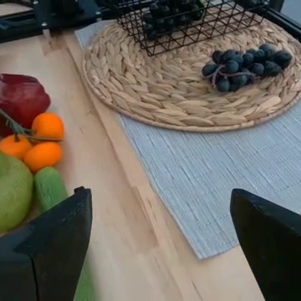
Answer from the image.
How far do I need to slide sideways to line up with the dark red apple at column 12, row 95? I need to move sideways to line up with the dark red apple at column 12, row 95, and the move is 16.2 cm left.
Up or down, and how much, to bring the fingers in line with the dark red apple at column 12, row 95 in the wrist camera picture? The gripper's vertical error to the dark red apple at column 12, row 95, expressed in its own frame, is 0.6 cm up.
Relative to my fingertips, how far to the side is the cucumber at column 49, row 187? The side-to-side move that centers the gripper on the cucumber at column 49, row 187 is 10.2 cm left.
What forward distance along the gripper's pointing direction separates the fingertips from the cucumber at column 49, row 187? Along the gripper's pointing direction, the cucumber at column 49, row 187 lies ahead of the fingertips by 14.6 cm.
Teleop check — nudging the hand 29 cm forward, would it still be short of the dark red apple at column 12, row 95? no
